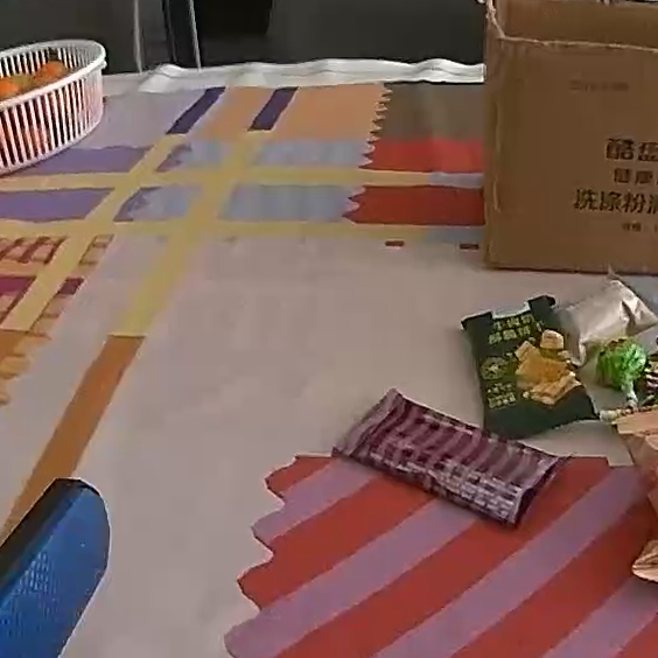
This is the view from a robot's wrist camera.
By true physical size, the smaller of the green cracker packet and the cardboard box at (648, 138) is the green cracker packet.
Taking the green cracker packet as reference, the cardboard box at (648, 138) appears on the right side in the photo.
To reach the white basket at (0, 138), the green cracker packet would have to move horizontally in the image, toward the left.
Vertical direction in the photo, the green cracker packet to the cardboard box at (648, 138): up.
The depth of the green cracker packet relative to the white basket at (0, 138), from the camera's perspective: closer.
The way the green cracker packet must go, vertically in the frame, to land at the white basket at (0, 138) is up.
